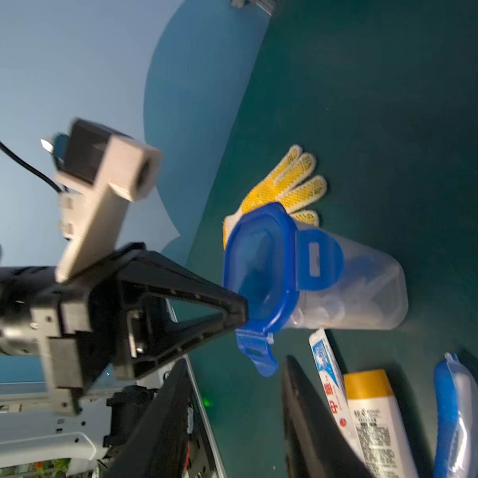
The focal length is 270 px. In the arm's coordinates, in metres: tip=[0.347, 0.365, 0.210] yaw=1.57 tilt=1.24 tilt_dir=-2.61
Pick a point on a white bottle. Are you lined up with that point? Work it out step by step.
White bottle: pixel (381, 433)
Going straight down, the gripper lands at: (451, 379)
Gap right in the picture: about -0.056 m
Gap up in the picture: about -0.035 m
Picture right, in the arm's axes = (cos(yaw), sin(yaw)) = (cos(1.57), sin(1.57)) = (0.001, 1.000)
Picture up, in the arm's axes = (-sin(yaw), cos(yaw)) = (-1.000, 0.001)
Move = gap right * picture right + gap up * picture up = -0.056 * (0.001, 1.000) + (-0.035) * (-1.000, 0.001) = (0.035, -0.056) m
Target = tip + move = (0.347, 0.365) + (0.035, -0.056) = (0.382, 0.309) m
Distance to move = sqrt(0.035^2 + (-0.056)^2) = 0.066 m
Lined up (within 0.02 m)? 0.066 >= 0.02, so no
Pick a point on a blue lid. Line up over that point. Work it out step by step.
Blue lid: pixel (267, 247)
Going straight down, the gripper lands at: (451, 379)
Gap right in the picture: about -0.036 m
Gap up in the picture: about 0.072 m
Picture right, in the arm's axes = (cos(yaw), sin(yaw)) = (cos(1.57), sin(1.57)) = (0.001, 1.000)
Picture up, in the arm's axes = (-sin(yaw), cos(yaw)) = (-1.000, 0.001)
Move = gap right * picture right + gap up * picture up = -0.036 * (0.001, 1.000) + 0.072 * (-1.000, 0.001) = (-0.072, -0.036) m
Target = tip + move = (0.347, 0.365) + (-0.072, -0.036) = (0.275, 0.329) m
Distance to move = sqrt((-0.072)^2 + (-0.036)^2) = 0.080 m
Already lined up (within 0.02 m)? 0.080 >= 0.02, so no
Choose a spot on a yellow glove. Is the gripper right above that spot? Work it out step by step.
Yellow glove: pixel (275, 190)
Going straight down, the gripper lands at: (451, 379)
Gap right in the picture: about -0.160 m
Gap up in the picture: about 0.242 m
Picture right, in the arm's axes = (cos(yaw), sin(yaw)) = (cos(1.57), sin(1.57)) = (0.001, 1.000)
Picture up, in the arm's axes = (-sin(yaw), cos(yaw)) = (-1.000, 0.001)
Move = gap right * picture right + gap up * picture up = -0.160 * (0.001, 1.000) + 0.242 * (-1.000, 0.001) = (-0.242, -0.160) m
Target = tip + move = (0.347, 0.365) + (-0.242, -0.160) = (0.105, 0.205) m
Distance to move = sqrt((-0.242)^2 + (-0.160)^2) = 0.290 m
Lined up (within 0.02 m)? 0.290 >= 0.02, so no
